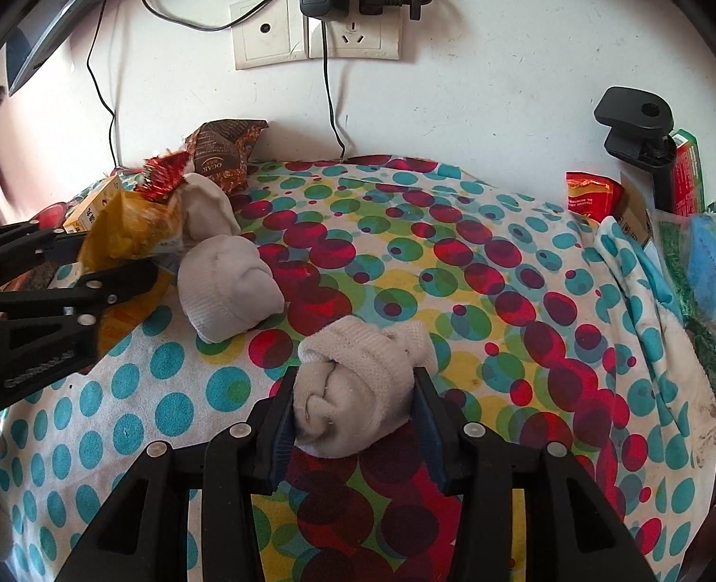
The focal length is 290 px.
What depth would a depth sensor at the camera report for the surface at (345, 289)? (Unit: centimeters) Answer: ~17.0 centimetres.
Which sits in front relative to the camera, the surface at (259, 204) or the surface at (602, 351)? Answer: The surface at (602, 351).
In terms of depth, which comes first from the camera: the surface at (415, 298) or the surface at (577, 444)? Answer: The surface at (577, 444).
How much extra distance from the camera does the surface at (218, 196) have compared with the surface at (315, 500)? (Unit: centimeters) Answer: ~7.2 centimetres.
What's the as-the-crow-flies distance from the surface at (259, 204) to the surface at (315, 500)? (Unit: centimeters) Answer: ~22.6 centimetres.
